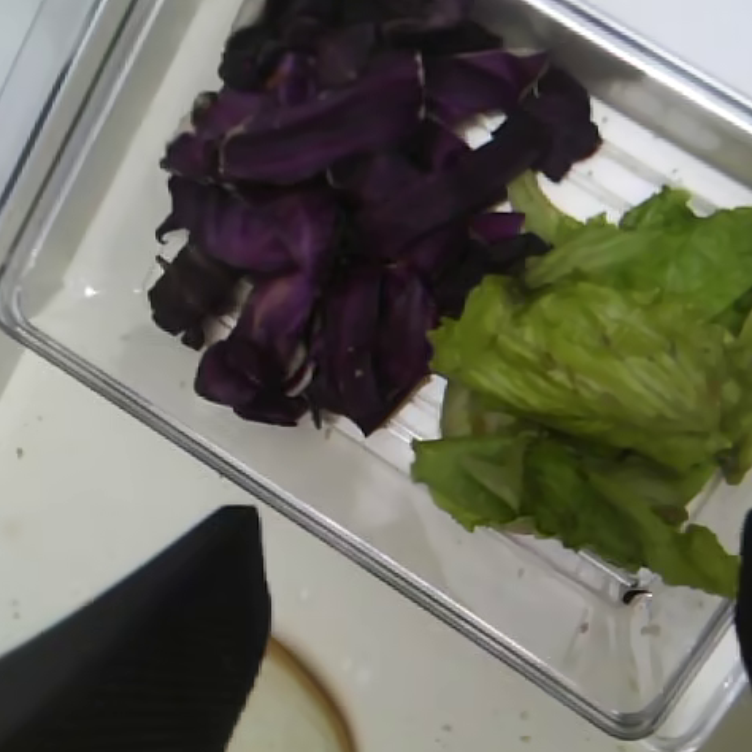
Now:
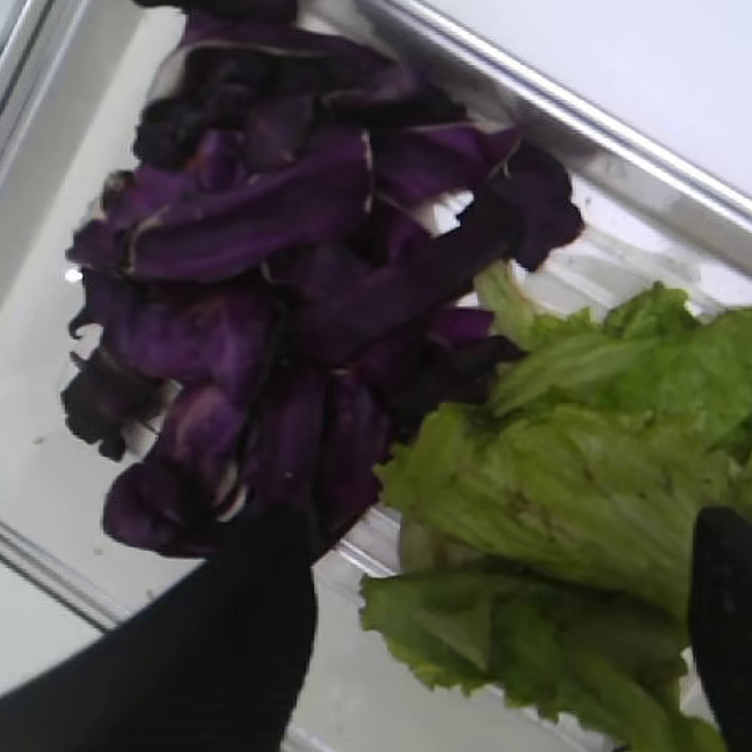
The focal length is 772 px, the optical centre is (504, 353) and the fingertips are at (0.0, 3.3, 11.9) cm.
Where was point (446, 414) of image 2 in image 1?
[487, 286]
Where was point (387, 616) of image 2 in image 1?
[434, 468]
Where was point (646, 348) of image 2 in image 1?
[655, 236]
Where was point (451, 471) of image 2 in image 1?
[492, 334]
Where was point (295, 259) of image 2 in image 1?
[354, 169]
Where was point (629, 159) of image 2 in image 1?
[644, 71]
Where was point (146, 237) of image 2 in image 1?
[233, 143]
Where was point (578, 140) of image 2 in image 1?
[600, 58]
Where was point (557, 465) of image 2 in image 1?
[580, 333]
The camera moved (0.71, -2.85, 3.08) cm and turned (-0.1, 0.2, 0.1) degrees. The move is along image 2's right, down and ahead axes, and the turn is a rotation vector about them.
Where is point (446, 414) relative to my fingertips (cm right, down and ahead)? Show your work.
Match in image 1: (487, 286)
Lens distortion: small
With the camera's turn undone = (487, 286) rotated by (0.1, -0.2, -0.1) degrees = (484, 285)
Shift in y = 285 - 414 = -129 px
Pixels from centre = 285 - 353 = -68 px
Depth = (focal length · move down - pixels from centre · move ahead) / shift = (772 · (-2.85) - (-68) · 3.08) / (-129) = (-2200.2 - (-209.44)) / (-129) = -1990.76 / (-129) = 15.4 cm
Right of the camera = (x - centre x) · depth / focal length = (446 - 504) · 15.4 / 772 = -1.2 cm
Down from the camera = (y - centre y) · depth / focal length = (414 - 353) · 15.4 / 772 = 1.2 cm
Offset = (right, down, depth) - fingertips = (-1.2, 1.2, 15.4) - (0.0, 3.3, 11.9) = (-1.2, -2.1, 3.5) cm
Between the fingers? no
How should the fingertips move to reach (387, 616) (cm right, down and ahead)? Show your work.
Match in image 1: (434, 468)
Lens distortion: small
With the camera's turn undone = (434, 468) rotated by (0.1, -0.2, -0.1) degrees = (432, 467)
Shift in y = 467 - 616 = -149 px
Pixels from centre = 467 - 353 = 114 px
Depth = (focal length · move down - pixels from centre · move ahead) / shift = (772 · (-2.85) - 114 · 3.08) / (-149) = (-2200.2 - 351.12) / (-149) = -2551.32 / (-149) = 17.1 cm
Right of the camera = (x - centre x) · depth / focal length = (387 - 504) · 17.1 / 772 = -2.6 cm
Down from the camera = (y - centre y) · depth / focal length = (616 - 353) · 17.1 / 772 = 5.8 cm
Offset = (right, down, depth) - fingertips = (-2.6, 5.8, 17.1) - (0.0, 3.3, 11.9) = (-2.6, 2.5, 5.2) cm
Between the fingers? no
